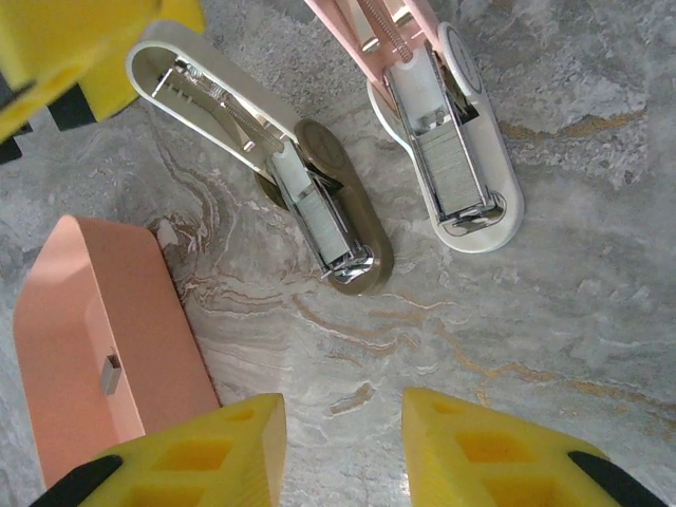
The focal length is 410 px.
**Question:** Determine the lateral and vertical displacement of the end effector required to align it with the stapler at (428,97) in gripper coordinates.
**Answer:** 25 mm to the right, 62 mm up

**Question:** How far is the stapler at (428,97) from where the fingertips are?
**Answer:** 89 mm

